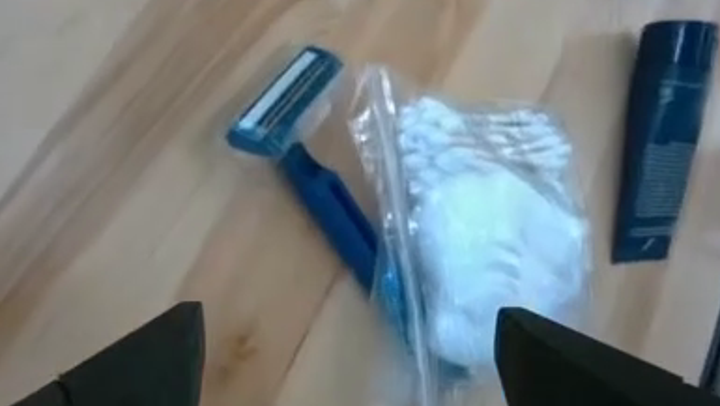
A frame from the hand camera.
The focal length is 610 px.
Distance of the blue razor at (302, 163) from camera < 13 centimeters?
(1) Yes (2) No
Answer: (2) No
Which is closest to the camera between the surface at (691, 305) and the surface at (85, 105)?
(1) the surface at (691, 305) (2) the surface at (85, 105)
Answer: (2) the surface at (85, 105)
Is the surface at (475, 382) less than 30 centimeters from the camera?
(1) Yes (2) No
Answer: (1) Yes
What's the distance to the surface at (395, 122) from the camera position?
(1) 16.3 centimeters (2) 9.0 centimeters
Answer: (1) 16.3 centimeters
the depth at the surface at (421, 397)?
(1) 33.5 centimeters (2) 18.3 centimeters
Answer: (2) 18.3 centimeters
